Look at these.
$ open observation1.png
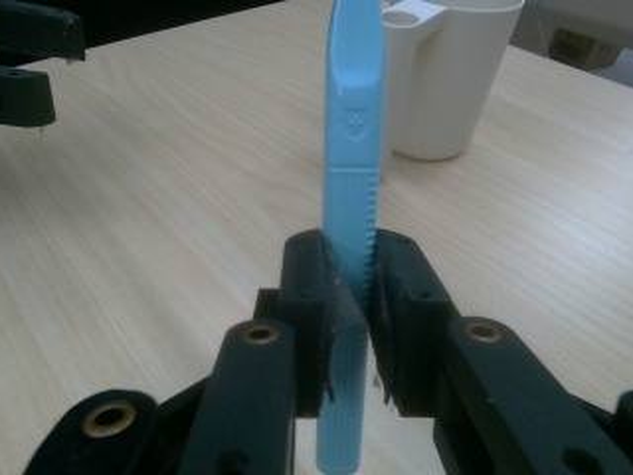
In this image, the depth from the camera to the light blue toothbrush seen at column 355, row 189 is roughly 7.9 cm.
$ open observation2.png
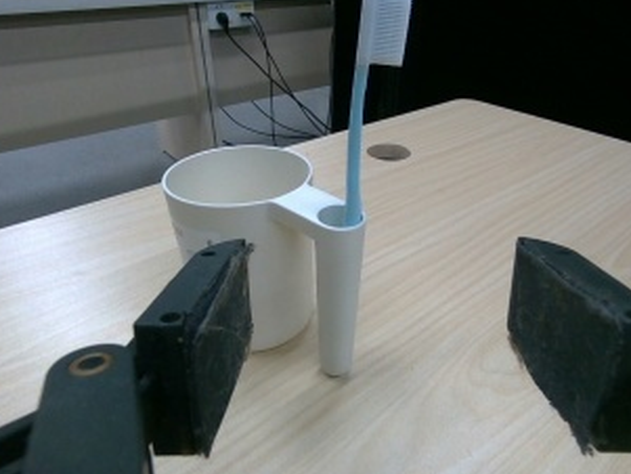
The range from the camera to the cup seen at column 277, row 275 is 23.2 cm.
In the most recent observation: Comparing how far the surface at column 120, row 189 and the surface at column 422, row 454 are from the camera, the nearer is the surface at column 422, row 454.
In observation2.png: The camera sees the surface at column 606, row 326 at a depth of 6.6 cm.
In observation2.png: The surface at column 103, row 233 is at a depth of 37.7 cm.
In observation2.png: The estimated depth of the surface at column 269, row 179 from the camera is 27.2 cm.
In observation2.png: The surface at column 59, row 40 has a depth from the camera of 135.7 cm.
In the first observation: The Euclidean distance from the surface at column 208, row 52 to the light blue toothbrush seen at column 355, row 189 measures 37.9 cm.
